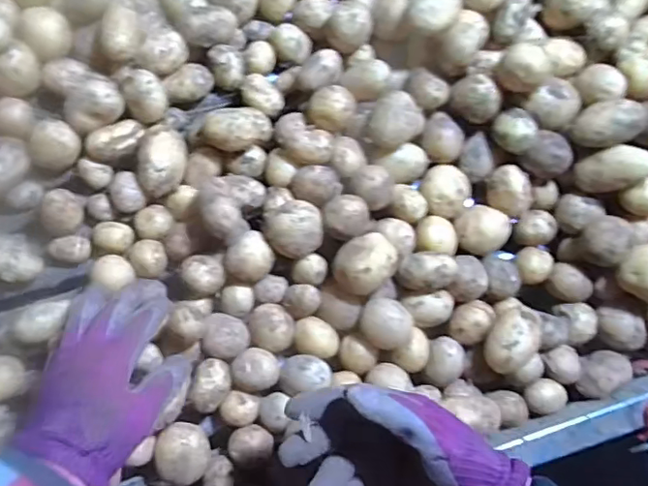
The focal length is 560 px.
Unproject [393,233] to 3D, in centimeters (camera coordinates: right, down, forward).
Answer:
(6.2, -0.8, 52.7)

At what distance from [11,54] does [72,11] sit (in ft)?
0.231

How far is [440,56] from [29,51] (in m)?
0.374

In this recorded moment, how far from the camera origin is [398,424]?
14.80 inches

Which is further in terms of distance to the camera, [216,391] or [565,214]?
[565,214]

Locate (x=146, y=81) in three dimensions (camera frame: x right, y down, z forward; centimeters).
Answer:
(-16.1, -14.7, 49.9)

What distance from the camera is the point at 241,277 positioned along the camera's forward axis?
499 mm

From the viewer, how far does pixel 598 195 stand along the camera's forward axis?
0.544 m

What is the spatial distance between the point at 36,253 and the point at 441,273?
370mm

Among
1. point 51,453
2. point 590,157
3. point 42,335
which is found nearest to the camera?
point 51,453

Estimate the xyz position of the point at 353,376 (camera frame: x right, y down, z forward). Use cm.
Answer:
(2.5, 12.1, 51.8)

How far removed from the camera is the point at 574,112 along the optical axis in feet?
1.750

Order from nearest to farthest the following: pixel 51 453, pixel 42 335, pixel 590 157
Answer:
pixel 51 453 < pixel 42 335 < pixel 590 157

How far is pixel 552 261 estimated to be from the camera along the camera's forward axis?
54.4cm

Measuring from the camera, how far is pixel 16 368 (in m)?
0.483

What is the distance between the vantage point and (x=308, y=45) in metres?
0.542

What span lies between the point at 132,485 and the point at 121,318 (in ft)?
0.559

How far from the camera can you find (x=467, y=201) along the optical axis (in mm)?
574

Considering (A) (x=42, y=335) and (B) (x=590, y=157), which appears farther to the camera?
(B) (x=590, y=157)

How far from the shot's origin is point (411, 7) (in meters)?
0.517

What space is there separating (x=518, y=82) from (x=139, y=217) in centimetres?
35.3

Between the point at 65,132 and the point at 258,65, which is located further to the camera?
the point at 258,65

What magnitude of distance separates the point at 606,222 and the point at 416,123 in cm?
18.2
